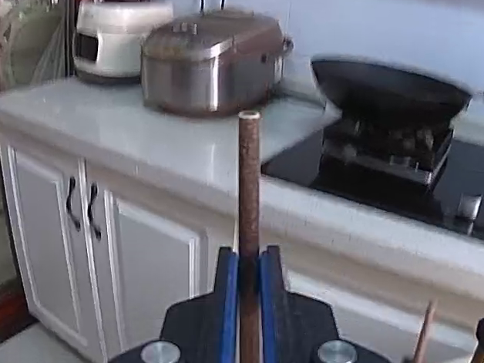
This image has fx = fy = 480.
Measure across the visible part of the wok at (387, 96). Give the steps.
True span ≈ 25.8 cm
Endpoints: (317, 82), (461, 112)
Span in the image = √((461 − 317)² + (112 − 82)²) = 147 px
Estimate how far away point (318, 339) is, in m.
0.083
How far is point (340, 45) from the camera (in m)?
1.190
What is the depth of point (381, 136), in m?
0.837
